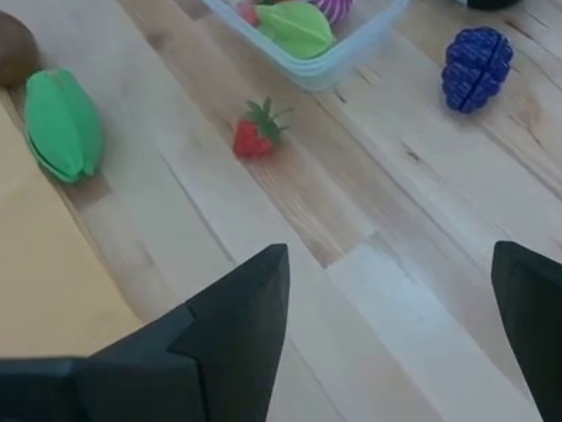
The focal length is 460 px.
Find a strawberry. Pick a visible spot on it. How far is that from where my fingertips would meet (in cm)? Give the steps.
Where the fingertips would meet: at (393, 258), depth ≈ 10.9 cm
Strawberry: at (259, 132), depth ≈ 32.5 cm
Ahead = object depth − fingertip depth = 32.5 − 10.9 = 21.6 cm
Right of the fingertips ≈ -7.3 cm
Down from the fingertips ≈ -5.1 cm
Total distance = √(ahead² + right² + down²) = √(21.6² + (-7.3)² + (-5.1)²) = 23.4 cm
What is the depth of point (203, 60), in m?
0.395
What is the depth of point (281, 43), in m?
0.348
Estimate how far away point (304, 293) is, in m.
0.295
